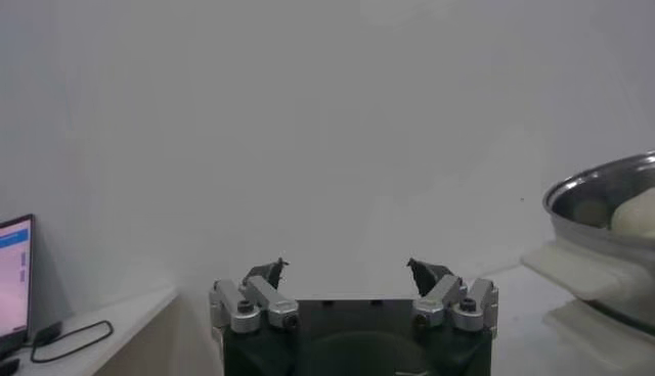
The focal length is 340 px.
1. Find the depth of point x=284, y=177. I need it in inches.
approximately 25.5 in
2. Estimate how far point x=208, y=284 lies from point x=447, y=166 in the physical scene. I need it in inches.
approximately 21.0 in
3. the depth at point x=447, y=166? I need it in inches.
approximately 25.2 in
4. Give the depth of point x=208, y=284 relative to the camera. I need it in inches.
approximately 27.1 in
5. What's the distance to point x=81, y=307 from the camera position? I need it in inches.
approximately 27.7 in
